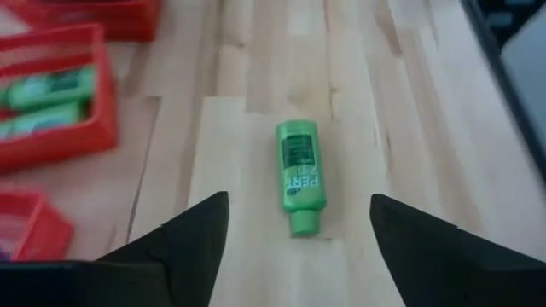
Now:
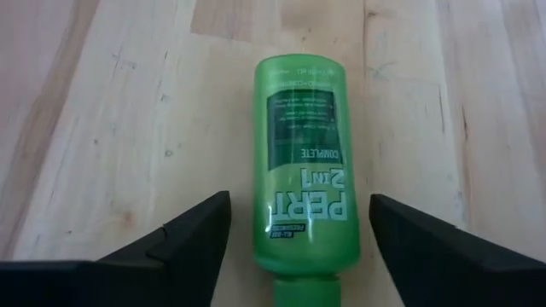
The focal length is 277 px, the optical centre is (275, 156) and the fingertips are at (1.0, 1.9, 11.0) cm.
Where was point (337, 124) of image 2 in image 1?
[312, 148]
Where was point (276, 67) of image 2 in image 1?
[285, 127]
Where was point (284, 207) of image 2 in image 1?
[291, 182]
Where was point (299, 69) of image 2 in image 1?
[295, 127]
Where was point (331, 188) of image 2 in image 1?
[310, 174]
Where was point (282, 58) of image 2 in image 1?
[287, 122]
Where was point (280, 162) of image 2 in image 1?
[288, 165]
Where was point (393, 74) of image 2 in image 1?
[347, 120]
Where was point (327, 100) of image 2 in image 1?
[307, 139]
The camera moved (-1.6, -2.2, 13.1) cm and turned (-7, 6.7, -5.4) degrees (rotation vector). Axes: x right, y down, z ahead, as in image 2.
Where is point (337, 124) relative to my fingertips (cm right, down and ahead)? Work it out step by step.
Same point in image 1: (312, 148)
Lens distortion: small
Corrected for the turn = (312, 148) rotated by (7, -6.7, 5.4) degrees = (282, 116)
Parallax in x = 282 - 337 = -55 px
Pixels from centre = 282 - 275 = 7 px
Depth = (focal length × move right - pixels from centre × move ahead) / parallax = (277 × (-1.6) - 7 × 13.1) / (-55) = (-443.2 - 91.7) / (-55) = -534.9 / (-55) = 9.7 cm
Right of the camera = (x - centre x) × depth / focal length = (337 - 275) × 9.7 / 277 = 2.2 cm
Down from the camera = (y - centre y) × depth / focal length = (124 - 156) × 9.7 / 277 = -1.1 cm
From the fingertips = (right, down, depth) - fingertips = (2.2, -1.1, 9.7) - (1.0, 1.9, 11.0) = (1.2, -3.0, -1.3) cm
Would closing now pinch that exact spot? no
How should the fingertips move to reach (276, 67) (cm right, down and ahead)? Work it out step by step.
Same point in image 1: (285, 127)
Lens distortion: small, but the shift is too small to rely on once the turn is undone
Depth ≈ 10.0 cm
Right of the camera = (x - centre x) × depth / focal length = (276 - 275) × 10.0 / 277 = 0.0 cm
Down from the camera = (y - centre y) × depth / focal length = (67 - 156) × 10.0 / 277 = -3.2 cm
From the fingertips = (right, down, depth) - fingertips = (0.0, -3.2, 10.0) - (1.0, 1.9, 11.0) = (-1.0, -5.1, -1.0) cm
Would closing now pinch that exact spot? no
